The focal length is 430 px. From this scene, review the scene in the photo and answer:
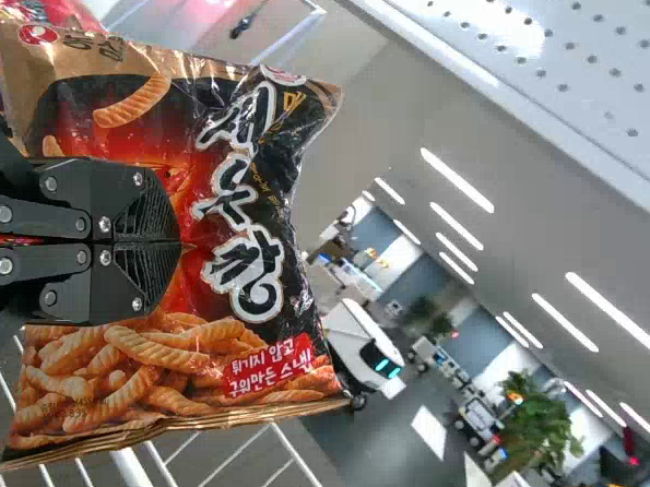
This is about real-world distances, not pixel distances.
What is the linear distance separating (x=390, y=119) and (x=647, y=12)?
1658 mm

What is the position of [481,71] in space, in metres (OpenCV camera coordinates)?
(0.103, -0.114, 0.281)

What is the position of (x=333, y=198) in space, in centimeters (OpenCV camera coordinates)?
(4.1, -21.4, 201.9)

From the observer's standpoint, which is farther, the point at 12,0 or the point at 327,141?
the point at 327,141

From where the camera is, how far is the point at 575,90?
26.0 cm

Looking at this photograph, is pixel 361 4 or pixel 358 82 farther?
pixel 358 82

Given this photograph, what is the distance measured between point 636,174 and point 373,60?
4.586 feet

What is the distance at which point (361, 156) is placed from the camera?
191.2cm

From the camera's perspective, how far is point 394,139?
2.008 metres

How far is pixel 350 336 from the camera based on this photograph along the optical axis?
3.577m

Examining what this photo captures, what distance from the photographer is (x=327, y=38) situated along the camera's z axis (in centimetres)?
156.2

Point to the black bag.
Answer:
[204, 352]

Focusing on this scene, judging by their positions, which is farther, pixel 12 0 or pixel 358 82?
pixel 358 82

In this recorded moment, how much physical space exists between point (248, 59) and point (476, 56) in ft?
5.122

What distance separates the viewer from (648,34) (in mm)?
256

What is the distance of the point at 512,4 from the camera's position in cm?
28.4

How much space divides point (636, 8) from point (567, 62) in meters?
0.051

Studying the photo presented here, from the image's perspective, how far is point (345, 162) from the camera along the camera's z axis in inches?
73.33
